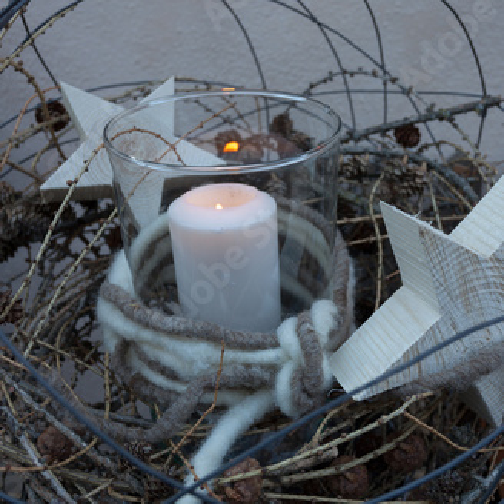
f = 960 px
<question>Would a 3 centimetres slot accommodate the white pillar candle widthwise?
(A) Yes
(B) No</question>
<answer>(B) No</answer>
<question>What's the glass cylinder vase's width?
(A) 14.5 centimetres
(B) 7.3 centimetres
(C) 28.9 centimetres
(D) 3.7 centimetres</question>
<answer>(A) 14.5 centimetres</answer>
<question>In the actual world, the pine cone at (x=0, y=303) is how far from the glass cylinder vase at (x=228, y=203)?
(A) 15.4 centimetres
(B) 23.4 centimetres</question>
<answer>(A) 15.4 centimetres</answer>
